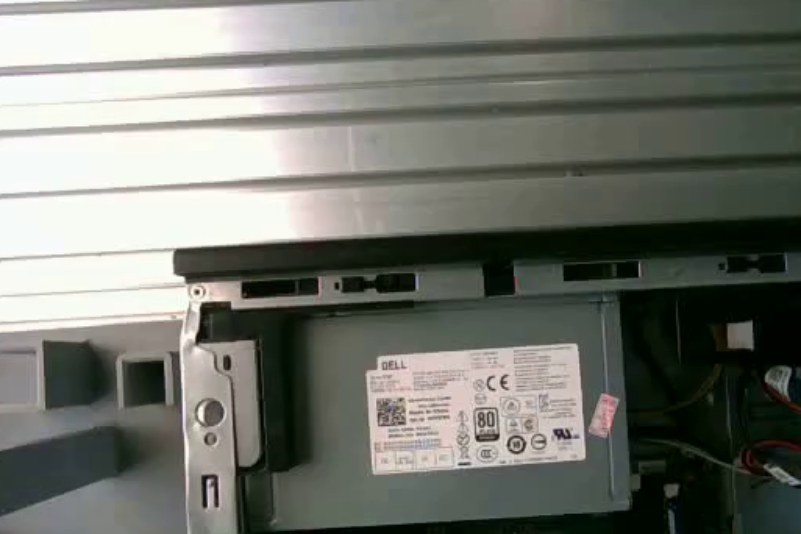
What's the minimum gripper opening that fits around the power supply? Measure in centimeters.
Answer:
7.8
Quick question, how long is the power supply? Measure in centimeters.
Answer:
12.5
